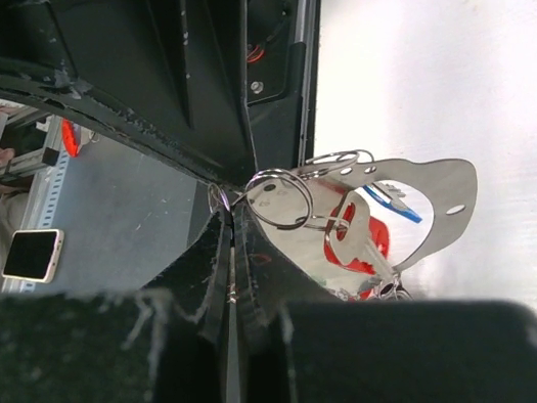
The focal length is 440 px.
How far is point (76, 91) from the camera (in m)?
0.10
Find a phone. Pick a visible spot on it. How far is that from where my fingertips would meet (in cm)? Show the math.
Where the fingertips would meet: pixel (234, 214), depth: about 14.9 cm
Phone: pixel (37, 244), depth: about 69.5 cm
Forward = object depth - fingertip depth = 69.5 - 14.9 = 54.6 cm
Right of the fingertips: about -31.6 cm
Down from the fingertips: about 11.4 cm
Total distance = sqrt(forward^2 + right^2 + down^2) = sqrt(54.6^2 + (-31.6)^2 + 11.4^2) = 64.1 cm
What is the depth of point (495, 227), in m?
0.29
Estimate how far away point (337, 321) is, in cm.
3.2
